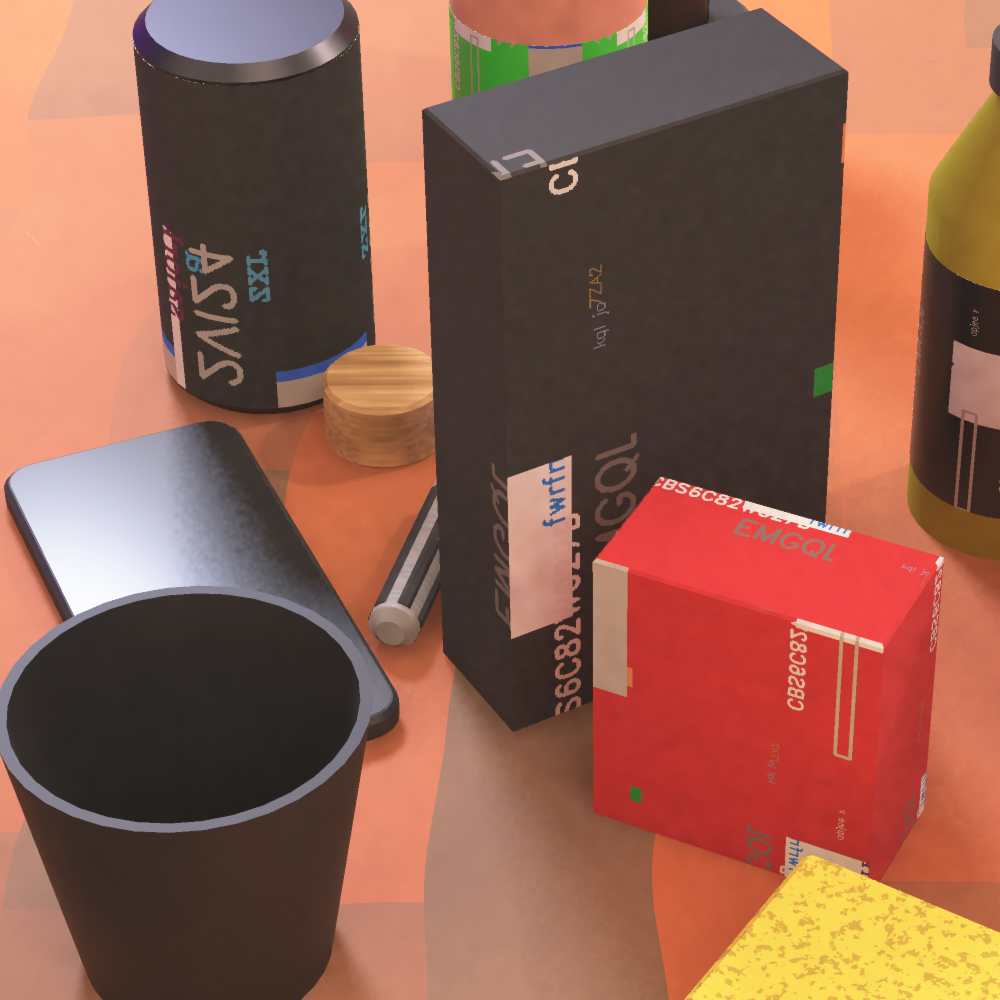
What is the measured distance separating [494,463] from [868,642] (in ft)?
0.37

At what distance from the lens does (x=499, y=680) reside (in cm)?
85.7

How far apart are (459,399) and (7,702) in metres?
0.14

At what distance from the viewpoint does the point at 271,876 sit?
73.8 centimetres

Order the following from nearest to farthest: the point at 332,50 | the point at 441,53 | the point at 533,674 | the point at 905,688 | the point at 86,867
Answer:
the point at 86,867 < the point at 905,688 < the point at 533,674 < the point at 332,50 < the point at 441,53

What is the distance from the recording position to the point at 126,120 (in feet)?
3.70

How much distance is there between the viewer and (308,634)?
77.8cm

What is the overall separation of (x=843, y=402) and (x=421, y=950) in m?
0.26

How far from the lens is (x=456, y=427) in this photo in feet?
2.72

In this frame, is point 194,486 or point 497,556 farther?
point 194,486

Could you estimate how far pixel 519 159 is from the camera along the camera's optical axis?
0.76 m

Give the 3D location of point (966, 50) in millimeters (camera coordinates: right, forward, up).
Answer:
(168, 1155, 162)

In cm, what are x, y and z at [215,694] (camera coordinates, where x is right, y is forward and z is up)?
(-7.1, 79.8, -4.8)

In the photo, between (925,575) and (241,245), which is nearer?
(925,575)

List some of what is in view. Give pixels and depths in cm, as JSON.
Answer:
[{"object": "cylinder", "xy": [380, 406], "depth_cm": 94.6}, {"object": "box", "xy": [622, 322], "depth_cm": 80.1}]

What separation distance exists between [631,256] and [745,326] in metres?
0.05

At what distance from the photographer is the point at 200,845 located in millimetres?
721

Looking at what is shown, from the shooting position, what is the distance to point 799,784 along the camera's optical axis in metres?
0.79
